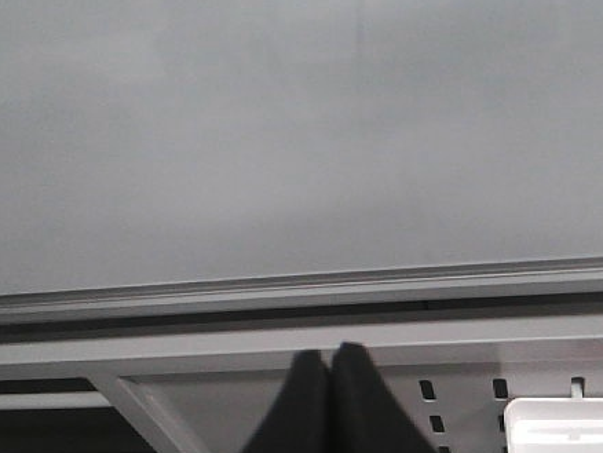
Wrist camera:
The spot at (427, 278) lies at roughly 0.298 meters from the camera.
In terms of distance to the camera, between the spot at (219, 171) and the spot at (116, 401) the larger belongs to the spot at (116, 401).
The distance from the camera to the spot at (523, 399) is 0.370 meters.
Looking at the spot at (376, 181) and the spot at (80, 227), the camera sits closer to the spot at (376, 181).
